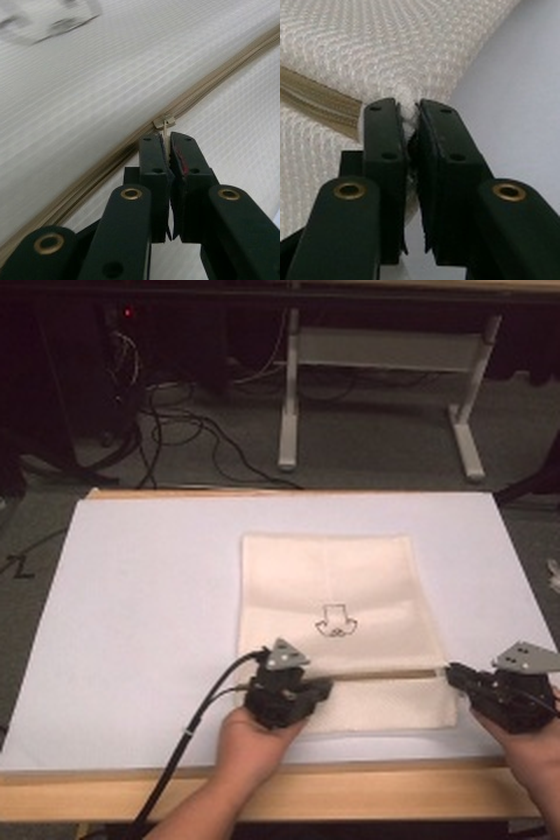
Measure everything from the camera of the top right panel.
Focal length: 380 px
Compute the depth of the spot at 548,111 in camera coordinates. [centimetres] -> 19.1 cm
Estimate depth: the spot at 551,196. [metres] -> 0.167 m
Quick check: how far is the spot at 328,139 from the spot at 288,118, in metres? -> 0.024 m
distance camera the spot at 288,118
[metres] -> 0.142 m
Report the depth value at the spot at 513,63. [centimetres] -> 20.5 cm
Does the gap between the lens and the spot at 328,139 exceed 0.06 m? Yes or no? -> Yes
